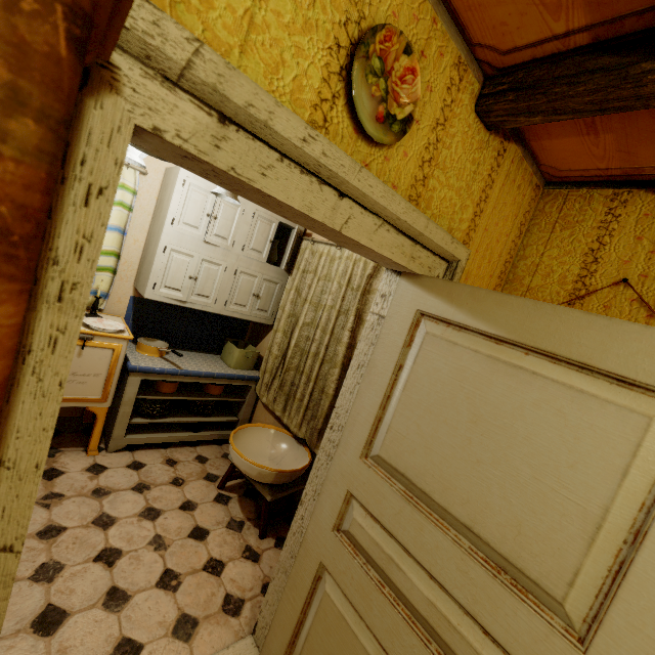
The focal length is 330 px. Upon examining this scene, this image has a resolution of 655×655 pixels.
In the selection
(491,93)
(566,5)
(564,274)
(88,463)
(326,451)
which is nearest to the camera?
(566,5)

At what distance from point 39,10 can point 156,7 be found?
0.47 meters

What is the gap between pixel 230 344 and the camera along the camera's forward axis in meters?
3.53

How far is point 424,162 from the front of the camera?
123cm

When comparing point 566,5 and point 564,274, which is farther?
point 564,274

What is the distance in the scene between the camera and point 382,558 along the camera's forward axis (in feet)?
4.17

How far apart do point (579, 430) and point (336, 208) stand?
0.94m

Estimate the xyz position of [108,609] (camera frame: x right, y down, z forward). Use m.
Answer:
(-1.14, 1.47, 1.70)

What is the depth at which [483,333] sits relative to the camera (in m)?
1.15

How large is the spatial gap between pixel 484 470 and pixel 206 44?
1336mm

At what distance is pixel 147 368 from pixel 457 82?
2.81 meters

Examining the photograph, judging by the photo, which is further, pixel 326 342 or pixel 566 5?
pixel 326 342

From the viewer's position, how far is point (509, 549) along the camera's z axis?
3.21ft

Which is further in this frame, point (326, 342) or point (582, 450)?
point (326, 342)

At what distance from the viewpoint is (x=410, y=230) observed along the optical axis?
1216 mm

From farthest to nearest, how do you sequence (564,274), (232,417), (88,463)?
(232,417) > (88,463) > (564,274)

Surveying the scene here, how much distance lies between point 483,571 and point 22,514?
1251 mm

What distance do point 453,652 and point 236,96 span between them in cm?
167

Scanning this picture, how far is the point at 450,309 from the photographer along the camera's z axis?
125 centimetres

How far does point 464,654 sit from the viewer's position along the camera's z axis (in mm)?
1016

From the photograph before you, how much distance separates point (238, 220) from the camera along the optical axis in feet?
9.90

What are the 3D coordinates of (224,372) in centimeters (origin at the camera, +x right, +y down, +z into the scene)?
(-103, 44, 327)

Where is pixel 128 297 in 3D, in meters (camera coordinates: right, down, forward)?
(-1.88, -0.28, 3.09)
